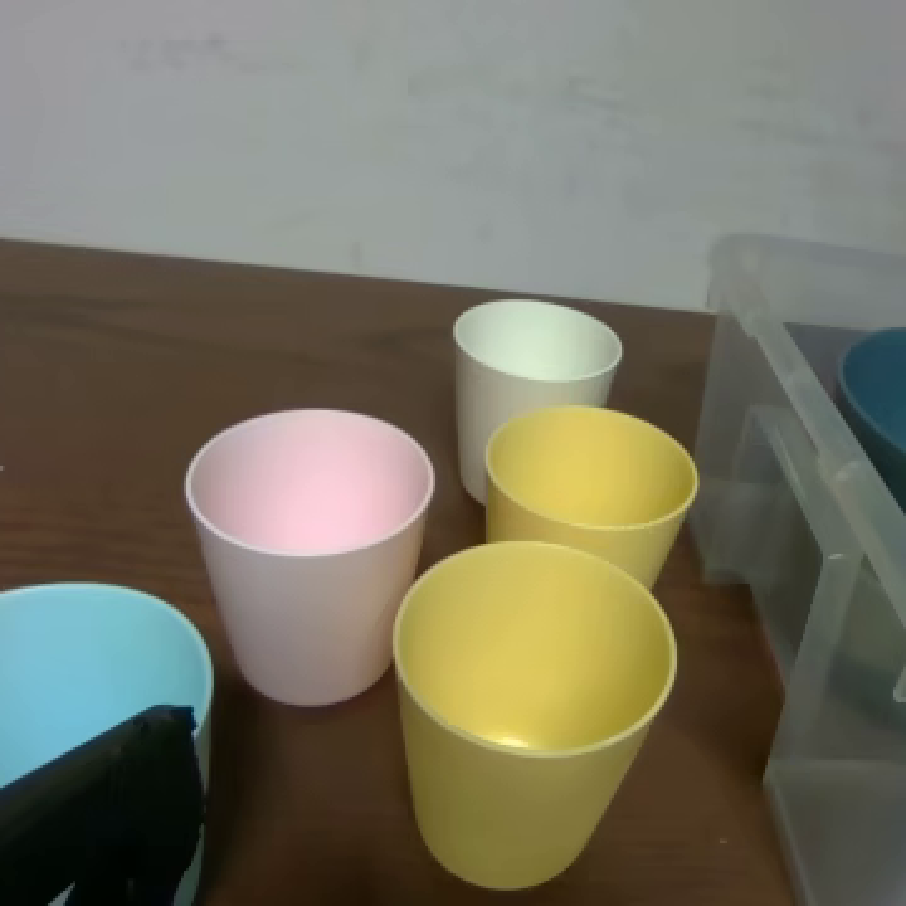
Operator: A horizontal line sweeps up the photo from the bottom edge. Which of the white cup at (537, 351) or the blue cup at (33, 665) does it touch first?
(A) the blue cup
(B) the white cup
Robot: A
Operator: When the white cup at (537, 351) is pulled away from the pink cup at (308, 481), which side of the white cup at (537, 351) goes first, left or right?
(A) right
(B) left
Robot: A
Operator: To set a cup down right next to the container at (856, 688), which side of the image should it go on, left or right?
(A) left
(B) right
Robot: B
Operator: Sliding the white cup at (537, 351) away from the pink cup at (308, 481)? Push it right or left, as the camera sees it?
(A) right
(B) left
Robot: A
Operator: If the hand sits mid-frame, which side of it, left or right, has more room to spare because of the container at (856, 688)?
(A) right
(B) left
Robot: B
